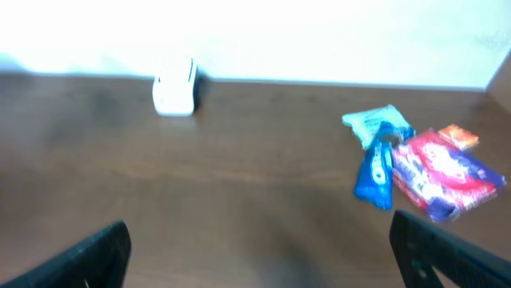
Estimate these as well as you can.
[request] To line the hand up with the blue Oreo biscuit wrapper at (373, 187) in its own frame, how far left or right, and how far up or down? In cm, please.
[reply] right: 19.1, down: 16.6
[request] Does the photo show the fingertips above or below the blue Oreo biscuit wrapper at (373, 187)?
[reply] below
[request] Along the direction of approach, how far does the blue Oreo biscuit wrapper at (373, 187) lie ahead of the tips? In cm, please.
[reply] 27.7
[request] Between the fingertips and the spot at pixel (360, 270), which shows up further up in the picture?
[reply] the fingertips
